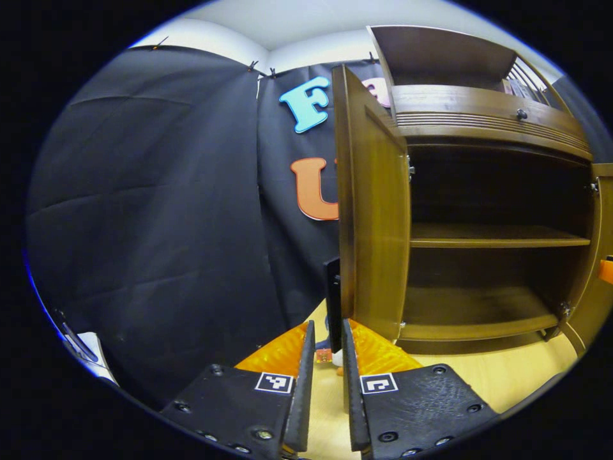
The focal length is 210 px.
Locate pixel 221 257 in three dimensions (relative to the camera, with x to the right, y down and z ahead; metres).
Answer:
(-0.307, 0.108, 0.685)

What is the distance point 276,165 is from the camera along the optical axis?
30.90 inches

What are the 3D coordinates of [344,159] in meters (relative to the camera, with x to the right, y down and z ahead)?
(0.023, -0.052, 0.122)

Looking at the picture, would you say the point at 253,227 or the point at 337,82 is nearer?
the point at 337,82

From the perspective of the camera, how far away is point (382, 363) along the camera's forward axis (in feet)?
0.235

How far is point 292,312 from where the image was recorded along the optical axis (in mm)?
946

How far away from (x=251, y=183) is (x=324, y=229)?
0.355 meters

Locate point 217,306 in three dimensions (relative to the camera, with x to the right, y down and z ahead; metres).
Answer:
(-0.345, 0.318, 0.669)

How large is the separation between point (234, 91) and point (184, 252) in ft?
2.433

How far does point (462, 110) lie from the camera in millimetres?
230

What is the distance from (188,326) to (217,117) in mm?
878

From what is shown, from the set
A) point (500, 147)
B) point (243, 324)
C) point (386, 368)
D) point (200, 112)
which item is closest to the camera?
point (386, 368)

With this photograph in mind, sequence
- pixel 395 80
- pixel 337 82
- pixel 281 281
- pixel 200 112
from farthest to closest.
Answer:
pixel 281 281 → pixel 200 112 → pixel 395 80 → pixel 337 82

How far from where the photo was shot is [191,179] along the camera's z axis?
606 mm

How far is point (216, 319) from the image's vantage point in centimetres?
66.1

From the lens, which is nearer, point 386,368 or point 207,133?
point 386,368

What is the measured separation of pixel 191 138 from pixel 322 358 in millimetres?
864

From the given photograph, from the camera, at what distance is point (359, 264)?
0.139 meters

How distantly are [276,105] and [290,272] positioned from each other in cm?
86.9

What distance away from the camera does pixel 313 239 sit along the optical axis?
834mm

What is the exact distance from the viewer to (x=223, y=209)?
681 millimetres

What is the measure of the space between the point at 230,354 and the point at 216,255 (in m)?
0.493

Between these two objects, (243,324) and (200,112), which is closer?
(200,112)
